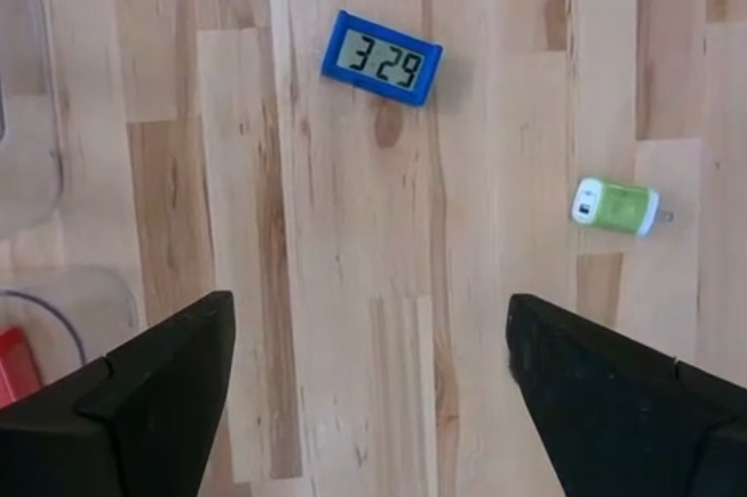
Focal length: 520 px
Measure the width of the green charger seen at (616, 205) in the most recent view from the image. Approx. 0.028 metres.
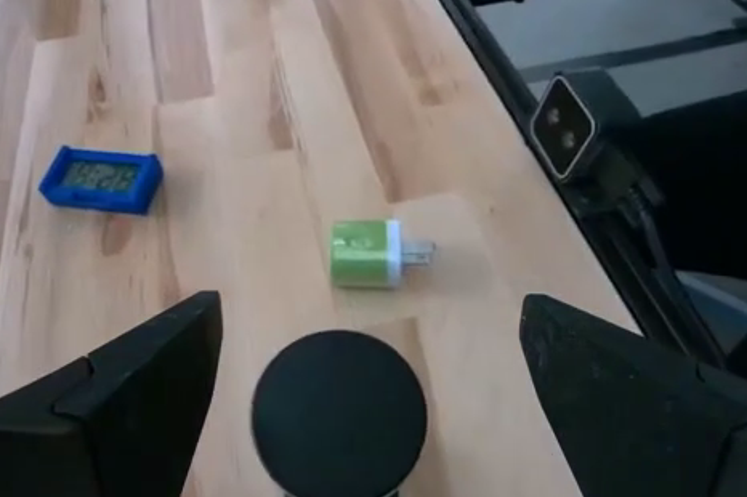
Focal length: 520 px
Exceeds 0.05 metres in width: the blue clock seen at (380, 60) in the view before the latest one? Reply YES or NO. NO.
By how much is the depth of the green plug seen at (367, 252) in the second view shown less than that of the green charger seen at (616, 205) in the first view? 0.050 metres.
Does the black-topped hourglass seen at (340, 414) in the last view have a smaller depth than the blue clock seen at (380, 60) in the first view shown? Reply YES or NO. YES.
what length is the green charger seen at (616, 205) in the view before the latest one Approx. 0.063 metres.
